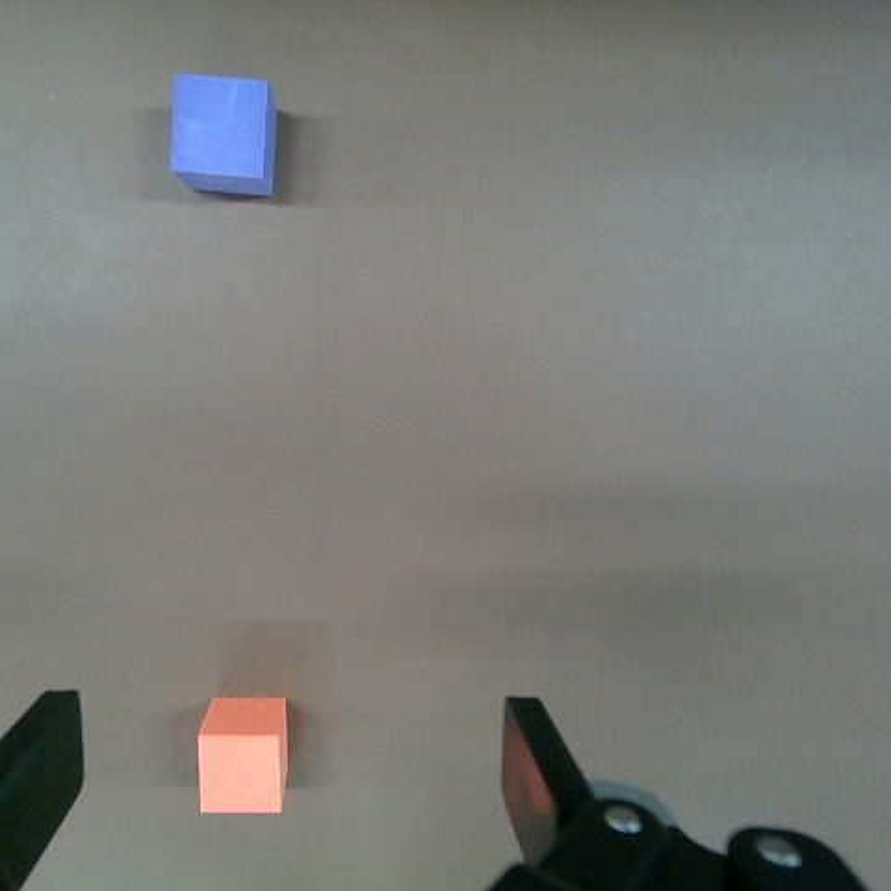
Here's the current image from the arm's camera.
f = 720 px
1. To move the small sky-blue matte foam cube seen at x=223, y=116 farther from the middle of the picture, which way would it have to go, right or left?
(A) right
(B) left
B
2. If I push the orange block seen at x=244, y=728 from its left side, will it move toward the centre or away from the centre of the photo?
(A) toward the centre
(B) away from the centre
A
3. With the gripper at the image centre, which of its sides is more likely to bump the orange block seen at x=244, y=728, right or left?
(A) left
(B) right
A
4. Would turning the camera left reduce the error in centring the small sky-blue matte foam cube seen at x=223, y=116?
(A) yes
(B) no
A
